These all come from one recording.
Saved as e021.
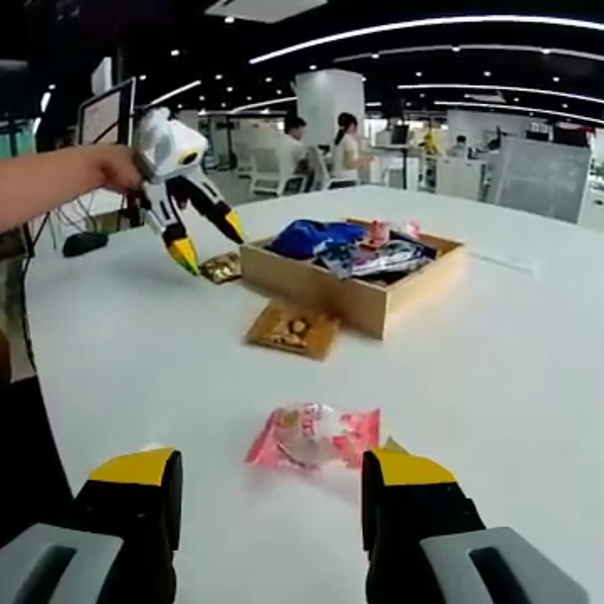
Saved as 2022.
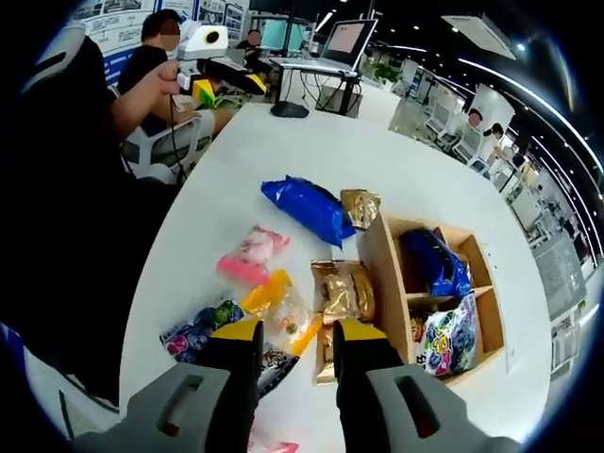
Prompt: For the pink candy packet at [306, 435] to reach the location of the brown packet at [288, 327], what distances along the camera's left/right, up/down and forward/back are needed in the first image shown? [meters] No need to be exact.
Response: 0.00 m left; 0.04 m up; 0.13 m forward

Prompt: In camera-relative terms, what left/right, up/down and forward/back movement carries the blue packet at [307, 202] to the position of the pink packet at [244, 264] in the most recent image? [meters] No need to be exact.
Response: 0.06 m left; 0.06 m down; 0.03 m back

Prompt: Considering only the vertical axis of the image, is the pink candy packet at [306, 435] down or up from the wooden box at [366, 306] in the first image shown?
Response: Down

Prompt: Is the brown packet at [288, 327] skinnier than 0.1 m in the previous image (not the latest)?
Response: Yes

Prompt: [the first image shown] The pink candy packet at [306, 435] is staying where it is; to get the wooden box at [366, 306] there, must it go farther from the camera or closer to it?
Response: Closer

